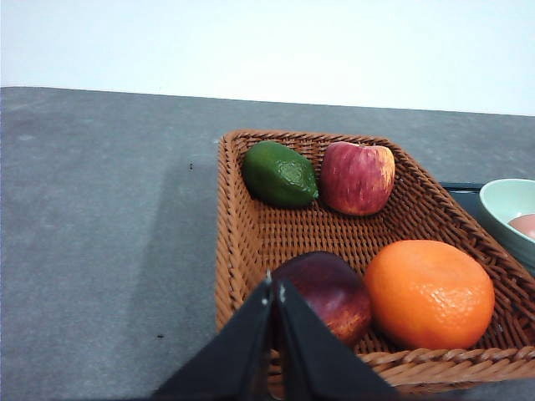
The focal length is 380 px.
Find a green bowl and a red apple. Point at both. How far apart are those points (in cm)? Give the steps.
Green bowl: pixel (507, 198), depth ≈ 37.5 cm
Red apple: pixel (357, 171), depth ≈ 33.9 cm
Difference across the image ≈ 15.6 cm
Depth difference = 37.5 − 33.9 = 3.6 cm
Total distance = √(difference across the image² + depth difference²) = √(15.6² + 3.6²) = 16.0 cm
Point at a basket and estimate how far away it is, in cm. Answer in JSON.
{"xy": [259, 234], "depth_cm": 33.9}
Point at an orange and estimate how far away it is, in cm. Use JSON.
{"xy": [431, 294], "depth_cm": 21.4}
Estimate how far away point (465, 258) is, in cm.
23.7
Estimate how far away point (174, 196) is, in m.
0.398
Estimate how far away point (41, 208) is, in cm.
35.6
